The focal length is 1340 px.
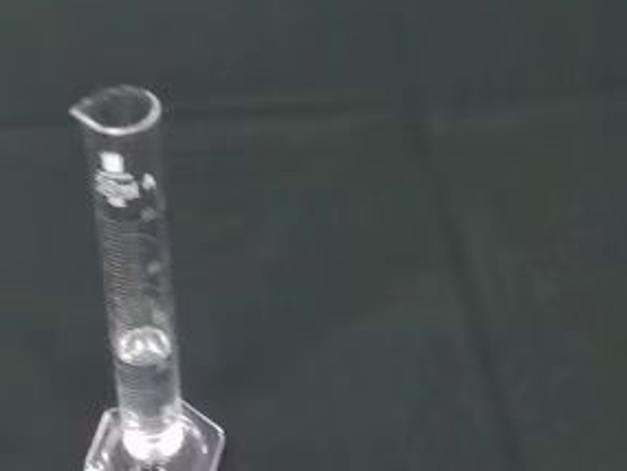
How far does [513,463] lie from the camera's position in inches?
23.88

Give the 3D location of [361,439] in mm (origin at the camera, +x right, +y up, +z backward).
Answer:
(22, -92, -615)

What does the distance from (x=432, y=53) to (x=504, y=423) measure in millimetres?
289

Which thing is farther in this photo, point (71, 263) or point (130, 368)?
point (71, 263)

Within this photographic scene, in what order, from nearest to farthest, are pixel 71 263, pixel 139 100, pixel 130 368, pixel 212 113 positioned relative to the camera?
pixel 139 100 < pixel 130 368 < pixel 71 263 < pixel 212 113

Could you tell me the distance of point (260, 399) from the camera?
629mm

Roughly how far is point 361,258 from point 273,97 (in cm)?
14.4

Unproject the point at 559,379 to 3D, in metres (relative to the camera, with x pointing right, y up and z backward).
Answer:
(0.115, -0.067, -0.643)

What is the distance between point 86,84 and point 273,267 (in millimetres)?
194

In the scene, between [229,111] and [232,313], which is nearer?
[232,313]

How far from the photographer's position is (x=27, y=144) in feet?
2.498

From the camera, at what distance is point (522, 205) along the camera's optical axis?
2.399ft

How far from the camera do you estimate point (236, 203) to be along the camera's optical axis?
0.729m

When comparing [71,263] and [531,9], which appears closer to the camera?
[71,263]

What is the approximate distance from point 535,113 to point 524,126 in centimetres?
1.6

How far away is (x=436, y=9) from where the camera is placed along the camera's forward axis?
2.847 feet

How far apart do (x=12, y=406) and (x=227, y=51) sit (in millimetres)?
298

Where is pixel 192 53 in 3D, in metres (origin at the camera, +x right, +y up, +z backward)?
(-0.075, 0.113, -0.830)

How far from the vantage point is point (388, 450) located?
610 mm

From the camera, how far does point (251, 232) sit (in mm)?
711

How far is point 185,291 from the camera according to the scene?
2.226 feet

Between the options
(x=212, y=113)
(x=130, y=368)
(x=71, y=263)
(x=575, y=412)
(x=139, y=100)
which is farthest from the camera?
(x=212, y=113)

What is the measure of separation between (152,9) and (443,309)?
0.314m
